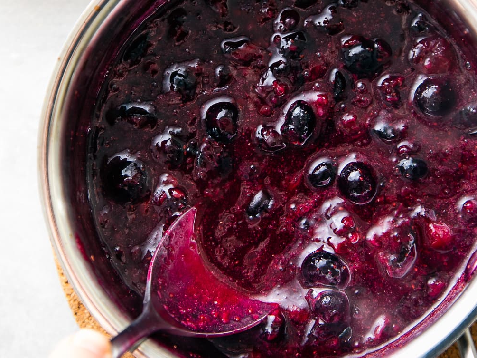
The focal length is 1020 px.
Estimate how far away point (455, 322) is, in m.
0.318
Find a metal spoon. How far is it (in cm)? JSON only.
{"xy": [187, 295], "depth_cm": 33.3}
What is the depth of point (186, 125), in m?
0.340
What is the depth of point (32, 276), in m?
0.413
